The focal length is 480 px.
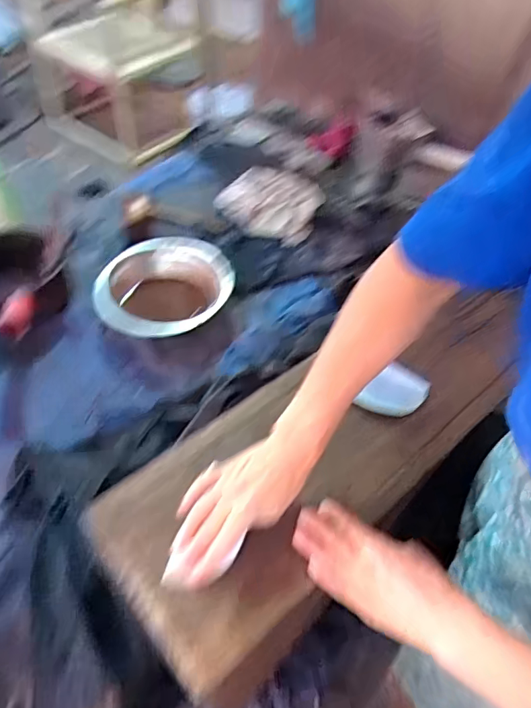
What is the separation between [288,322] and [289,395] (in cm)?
28.3

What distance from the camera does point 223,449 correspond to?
1.912ft

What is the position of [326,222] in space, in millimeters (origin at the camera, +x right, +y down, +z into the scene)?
(148, -319, 1157)

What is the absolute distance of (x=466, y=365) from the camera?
2.294 ft

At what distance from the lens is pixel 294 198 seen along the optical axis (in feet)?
3.857

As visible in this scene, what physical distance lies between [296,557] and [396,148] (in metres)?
1.161

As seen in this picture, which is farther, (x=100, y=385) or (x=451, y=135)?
(x=451, y=135)

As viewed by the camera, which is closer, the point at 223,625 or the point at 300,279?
the point at 223,625

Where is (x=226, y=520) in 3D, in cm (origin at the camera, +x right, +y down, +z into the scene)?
(-3.9, 16.7, 47.6)

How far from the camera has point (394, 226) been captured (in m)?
1.190

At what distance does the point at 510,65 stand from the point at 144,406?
133.7 centimetres

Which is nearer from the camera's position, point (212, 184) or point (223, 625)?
point (223, 625)

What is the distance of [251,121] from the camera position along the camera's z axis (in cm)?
157.0

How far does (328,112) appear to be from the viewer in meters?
1.676

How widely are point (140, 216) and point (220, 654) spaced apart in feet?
2.982

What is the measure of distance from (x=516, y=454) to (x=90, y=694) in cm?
49.3

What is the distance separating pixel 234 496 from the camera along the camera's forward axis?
0.479 metres

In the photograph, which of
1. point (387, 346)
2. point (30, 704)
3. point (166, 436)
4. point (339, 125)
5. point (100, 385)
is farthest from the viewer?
point (339, 125)

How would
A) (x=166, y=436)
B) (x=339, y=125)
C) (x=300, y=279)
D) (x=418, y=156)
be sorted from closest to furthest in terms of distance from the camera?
(x=166, y=436) < (x=300, y=279) < (x=418, y=156) < (x=339, y=125)

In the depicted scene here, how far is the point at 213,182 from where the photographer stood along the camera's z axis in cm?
134.6

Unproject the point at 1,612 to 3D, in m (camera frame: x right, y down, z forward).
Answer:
(-0.294, 0.289, 0.531)

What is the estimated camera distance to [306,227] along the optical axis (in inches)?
44.45

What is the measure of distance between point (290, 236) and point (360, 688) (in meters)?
0.865
